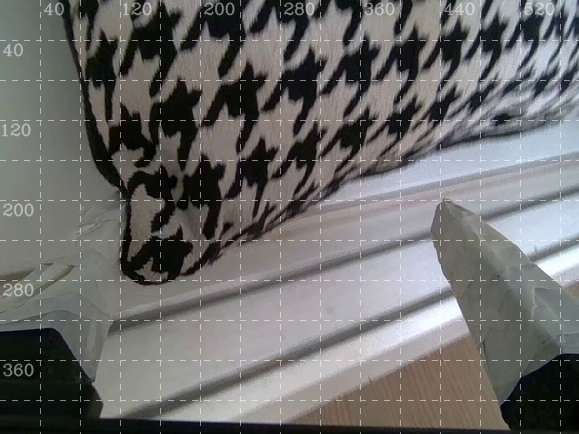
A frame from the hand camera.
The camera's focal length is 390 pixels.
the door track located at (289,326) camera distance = 201 millimetres
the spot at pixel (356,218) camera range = 237 millimetres
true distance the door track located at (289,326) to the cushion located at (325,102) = 120 millimetres
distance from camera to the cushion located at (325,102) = 122 millimetres
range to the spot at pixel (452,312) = 260 millimetres
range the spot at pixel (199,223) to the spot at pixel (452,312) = 200 millimetres
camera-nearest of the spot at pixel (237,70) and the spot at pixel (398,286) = the spot at pixel (237,70)
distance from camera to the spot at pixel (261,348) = 191 millimetres
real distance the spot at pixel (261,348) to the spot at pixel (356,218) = 95 millimetres
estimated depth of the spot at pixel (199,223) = 122 millimetres
